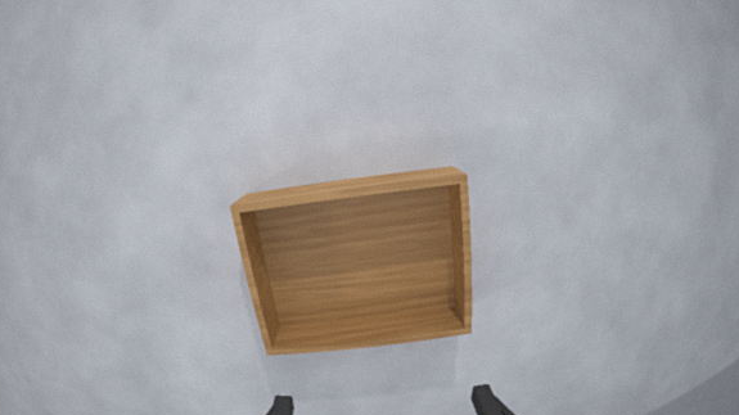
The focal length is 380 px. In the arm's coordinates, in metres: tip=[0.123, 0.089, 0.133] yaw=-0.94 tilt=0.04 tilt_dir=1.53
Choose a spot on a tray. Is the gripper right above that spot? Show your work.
Tray: at (359, 261)
Going straight down, the gripper lands at: (371, 260)
Offset right in the picture ≈ -0.009 m
Offset up in the picture ≈ 0.000 m
Picture right, in the arm's axes = (cos(yaw), sin(yaw)) = (cos(-0.94), sin(-0.94)) = (0.590, -0.808)
Picture up, in the arm's axes = (-sin(yaw), cos(yaw)) = (0.808, 0.590)
Move = offset right × picture right + offset up × picture up = -0.009 × (0.590, -0.808) + 0.000 × (0.808, 0.590) = (-0.005, 0.007) m
New position = tip + move = (0.123, 0.089) + (-0.005, 0.007) = (0.118, 0.096) m
Length of the move = √((-0.005)² + 0.007²) = 0.009 m
Lined up (within 0.02 m)? 0.009 < 0.02, so yes
